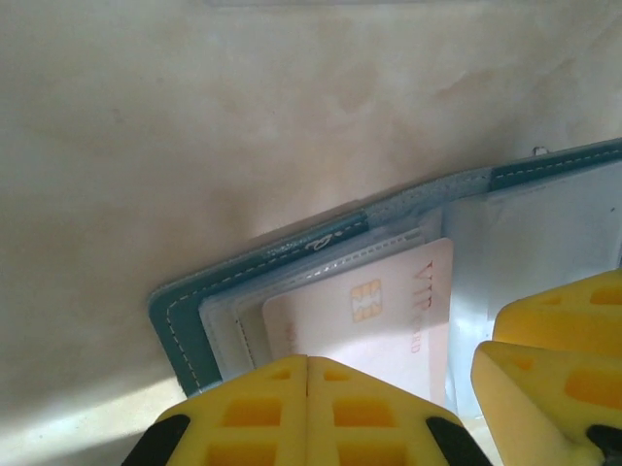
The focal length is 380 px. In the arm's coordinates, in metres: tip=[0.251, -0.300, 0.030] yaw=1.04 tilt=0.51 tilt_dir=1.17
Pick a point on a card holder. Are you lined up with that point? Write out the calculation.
Card holder: at (478, 203)
Going straight down, the gripper lands at: (295, 359)
Error right in the picture ≈ 0.060 m
Error up in the picture ≈ 0.034 m
Picture right, in the arm's axes = (cos(yaw), sin(yaw)) = (cos(1.04), sin(1.04)) = (0.506, 0.862)
Picture up, in the arm's axes = (-sin(yaw), cos(yaw)) = (-0.862, 0.506)
Move = error right * picture right + error up * picture up = 0.060 * (0.506, 0.862) + 0.034 * (-0.862, 0.506) = (0.001, 0.069) m
New position = tip + move = (0.251, -0.300) + (0.001, 0.069) = (0.252, -0.231) m
Length of the move = sqrt(0.001^2 + 0.069^2) = 0.069 m
Lined up (within 0.02 m)? 0.069 >= 0.02, so no
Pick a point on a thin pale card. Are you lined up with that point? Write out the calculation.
Thin pale card: at (376, 317)
Going straight down, the gripper lands at: (295, 359)
Error right in the picture ≈ 0.025 m
Error up in the picture ≈ 0.005 m
Picture right, in the arm's axes = (cos(yaw), sin(yaw)) = (cos(1.04), sin(1.04)) = (0.506, 0.862)
Picture up, in the arm's axes = (-sin(yaw), cos(yaw)) = (-0.862, 0.506)
Move = error right * picture right + error up * picture up = 0.025 * (0.506, 0.862) + 0.005 * (-0.862, 0.506) = (0.008, 0.024) m
New position = tip + move = (0.251, -0.300) + (0.008, 0.024) = (0.259, -0.276) m
Length of the move = sqrt(0.008^2 + 0.024^2) = 0.025 m
Lined up (within 0.02 m)? 0.025 >= 0.02, so no
